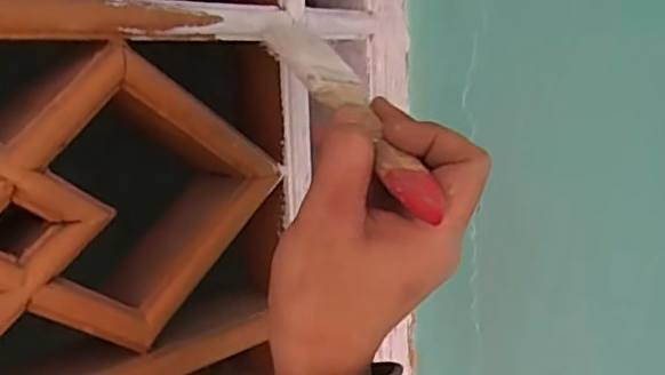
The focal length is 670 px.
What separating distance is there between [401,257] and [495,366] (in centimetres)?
24.2

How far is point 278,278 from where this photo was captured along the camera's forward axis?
0.277m

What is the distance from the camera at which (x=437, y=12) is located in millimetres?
460

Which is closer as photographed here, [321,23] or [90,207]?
[90,207]

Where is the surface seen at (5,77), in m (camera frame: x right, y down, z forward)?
(-0.190, -0.064, 0.390)

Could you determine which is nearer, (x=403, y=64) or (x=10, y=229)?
(x=10, y=229)

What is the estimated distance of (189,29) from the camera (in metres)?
0.345

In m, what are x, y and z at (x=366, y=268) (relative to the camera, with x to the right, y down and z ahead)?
(0.013, 0.032, 0.266)

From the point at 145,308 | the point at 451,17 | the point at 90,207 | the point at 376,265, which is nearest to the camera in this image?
the point at 376,265

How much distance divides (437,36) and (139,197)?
0.237 metres

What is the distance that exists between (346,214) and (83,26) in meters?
0.149

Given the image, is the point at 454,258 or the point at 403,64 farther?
the point at 403,64

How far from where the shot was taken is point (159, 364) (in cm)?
34.9

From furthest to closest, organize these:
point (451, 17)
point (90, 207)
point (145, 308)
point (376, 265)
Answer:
point (451, 17)
point (145, 308)
point (90, 207)
point (376, 265)

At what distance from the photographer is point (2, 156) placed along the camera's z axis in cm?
28.4

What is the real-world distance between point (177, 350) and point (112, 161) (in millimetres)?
170

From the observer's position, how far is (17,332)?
13.34 inches

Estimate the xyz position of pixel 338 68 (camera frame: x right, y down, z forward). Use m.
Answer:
(0.003, -0.063, 0.355)

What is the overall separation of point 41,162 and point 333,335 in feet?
0.485

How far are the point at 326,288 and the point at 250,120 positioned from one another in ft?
0.595

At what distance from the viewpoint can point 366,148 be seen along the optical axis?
0.918 ft

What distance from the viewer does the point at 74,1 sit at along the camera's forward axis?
0.300 meters

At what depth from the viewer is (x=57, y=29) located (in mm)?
295
